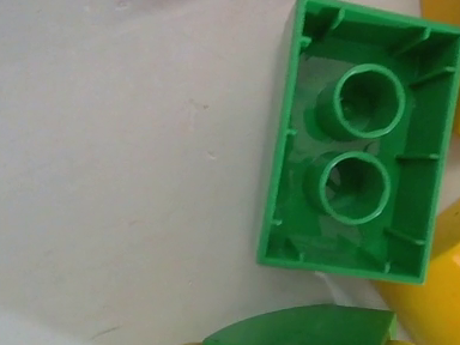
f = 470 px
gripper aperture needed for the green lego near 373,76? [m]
0.030 meters

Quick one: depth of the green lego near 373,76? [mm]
86 millimeters

